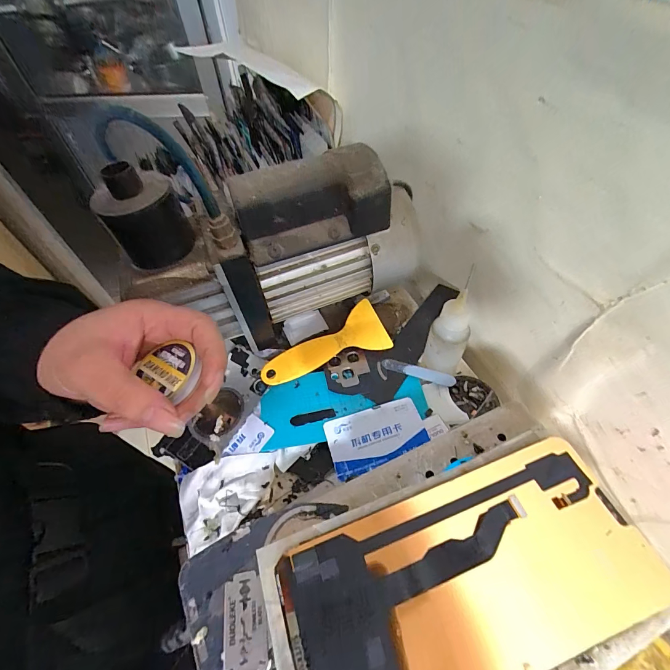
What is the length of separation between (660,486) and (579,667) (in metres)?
0.185

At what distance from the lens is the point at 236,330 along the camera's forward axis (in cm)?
32.7

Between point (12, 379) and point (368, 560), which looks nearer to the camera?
point (368, 560)

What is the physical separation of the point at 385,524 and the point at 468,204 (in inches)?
13.37

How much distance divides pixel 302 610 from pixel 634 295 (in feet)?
0.965

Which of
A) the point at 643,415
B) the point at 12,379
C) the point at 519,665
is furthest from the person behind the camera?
the point at 643,415

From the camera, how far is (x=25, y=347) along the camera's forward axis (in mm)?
243

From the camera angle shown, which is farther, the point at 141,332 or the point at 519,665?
the point at 141,332

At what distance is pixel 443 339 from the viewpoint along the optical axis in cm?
31.3

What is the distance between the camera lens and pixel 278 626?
14.4 cm

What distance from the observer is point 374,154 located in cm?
29.0

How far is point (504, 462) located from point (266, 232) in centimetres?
23.5

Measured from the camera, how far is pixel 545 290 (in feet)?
1.057

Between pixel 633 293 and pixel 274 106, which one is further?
pixel 274 106

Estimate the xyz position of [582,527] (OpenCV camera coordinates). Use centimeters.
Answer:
(11.2, 8.7, 15.5)

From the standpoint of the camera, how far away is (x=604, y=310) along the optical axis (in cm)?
27.4

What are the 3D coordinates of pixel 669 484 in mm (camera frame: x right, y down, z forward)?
(265, 118, 271)

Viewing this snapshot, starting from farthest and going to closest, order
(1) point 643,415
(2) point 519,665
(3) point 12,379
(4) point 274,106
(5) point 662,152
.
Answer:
(4) point 274,106 > (1) point 643,415 > (3) point 12,379 > (5) point 662,152 > (2) point 519,665

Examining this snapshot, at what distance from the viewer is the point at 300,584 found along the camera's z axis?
150 mm

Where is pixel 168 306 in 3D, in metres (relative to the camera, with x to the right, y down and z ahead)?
(-0.109, -0.018, 0.224)

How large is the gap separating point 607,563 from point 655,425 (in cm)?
18.2

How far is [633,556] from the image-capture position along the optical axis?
0.145 meters

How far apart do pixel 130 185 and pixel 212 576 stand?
0.256 meters
